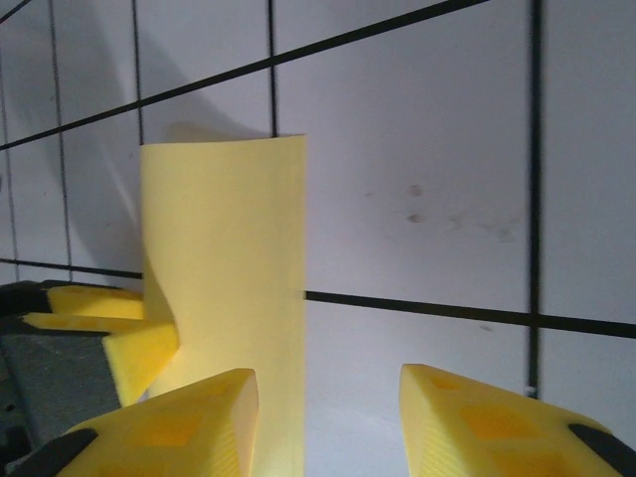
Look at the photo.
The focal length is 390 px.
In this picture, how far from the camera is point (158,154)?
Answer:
21.1 centimeters.
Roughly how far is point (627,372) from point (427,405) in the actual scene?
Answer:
7.6 centimeters.
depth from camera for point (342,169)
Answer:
15.3 centimeters.
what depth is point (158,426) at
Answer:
7.0 centimeters.
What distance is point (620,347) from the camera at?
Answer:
10.8 centimeters.
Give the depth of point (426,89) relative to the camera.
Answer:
13.2 centimeters.
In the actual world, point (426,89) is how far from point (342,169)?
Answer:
4.1 centimeters.
